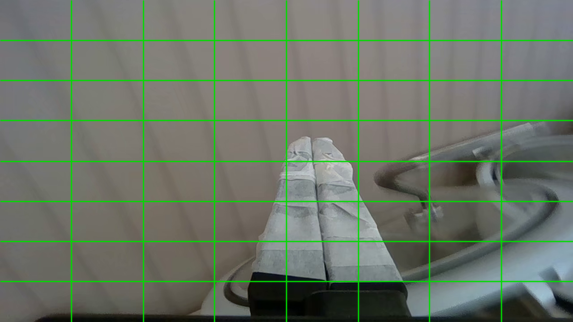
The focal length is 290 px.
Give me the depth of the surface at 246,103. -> Its depth is about 17.0 inches.
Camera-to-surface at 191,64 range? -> I'd say 15.2 inches.
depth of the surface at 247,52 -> Looks like 16.0 inches.
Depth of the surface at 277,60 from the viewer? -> 16.8 inches, roughly.
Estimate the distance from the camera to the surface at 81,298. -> 17.2 inches from the camera.
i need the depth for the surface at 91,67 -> The depth is 13.6 inches.
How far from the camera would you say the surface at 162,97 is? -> The depth is 15.2 inches.
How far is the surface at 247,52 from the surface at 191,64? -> Somewhere around 3.1 inches.
